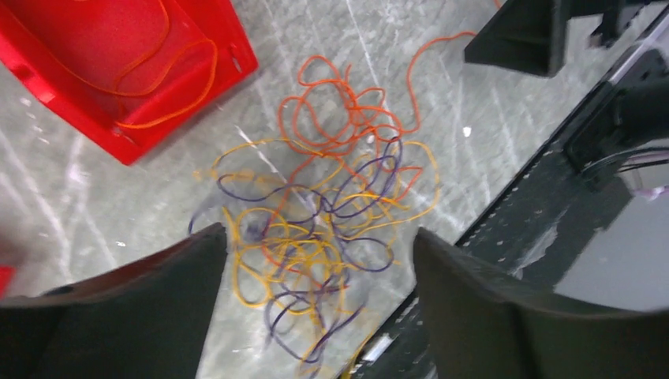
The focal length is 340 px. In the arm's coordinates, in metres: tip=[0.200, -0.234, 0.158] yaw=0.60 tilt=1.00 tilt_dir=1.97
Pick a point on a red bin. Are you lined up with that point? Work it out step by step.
Red bin: pixel (55, 47)
Where the gripper would land, going straight down: (275, 225)
Error right in the image: about -0.163 m
Error up in the image: about 0.127 m
Image right, in the arm's axes = (cos(yaw), sin(yaw)) = (cos(0.60), sin(0.60)) = (0.825, 0.565)
Image up, in the arm's axes = (-sin(yaw), cos(yaw)) = (-0.565, 0.825)
Move = error right * image right + error up * image up = -0.163 * (0.825, 0.565) + 0.127 * (-0.565, 0.825) = (-0.206, 0.013) m
New position = tip + move = (0.200, -0.234) + (-0.206, 0.013) = (-0.006, -0.221) m
Distance to move = sqrt((-0.206)^2 + 0.013^2) = 0.206 m
Lined up (within 0.02 m)? 0.206 >= 0.02, so no
